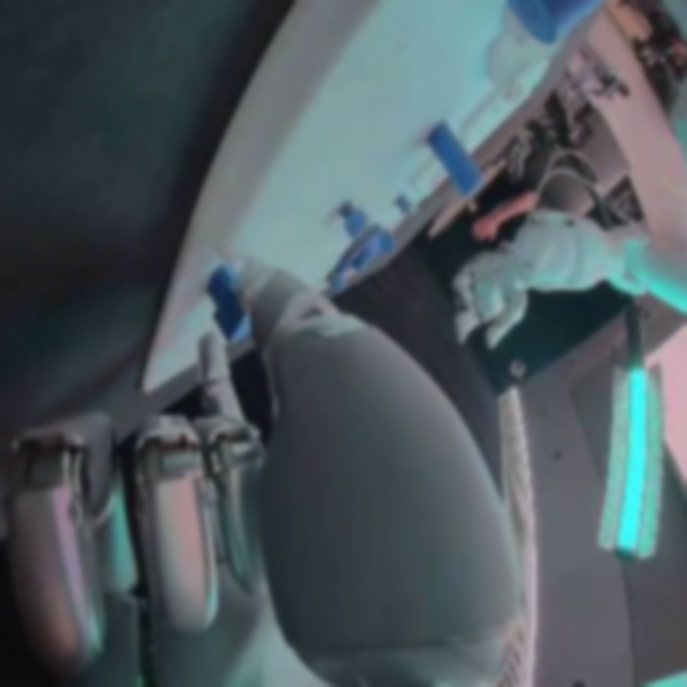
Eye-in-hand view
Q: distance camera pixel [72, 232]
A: approx. 52mm
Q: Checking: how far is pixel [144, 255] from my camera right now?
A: approx. 85mm
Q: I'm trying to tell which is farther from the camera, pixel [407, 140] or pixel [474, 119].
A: pixel [474, 119]
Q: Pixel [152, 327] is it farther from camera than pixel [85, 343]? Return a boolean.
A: true
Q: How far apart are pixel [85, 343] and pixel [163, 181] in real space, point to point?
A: approx. 67mm
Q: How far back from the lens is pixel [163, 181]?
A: approx. 70mm
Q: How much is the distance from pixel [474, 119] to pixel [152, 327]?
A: approx. 288mm
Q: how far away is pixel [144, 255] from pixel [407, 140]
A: approx. 134mm
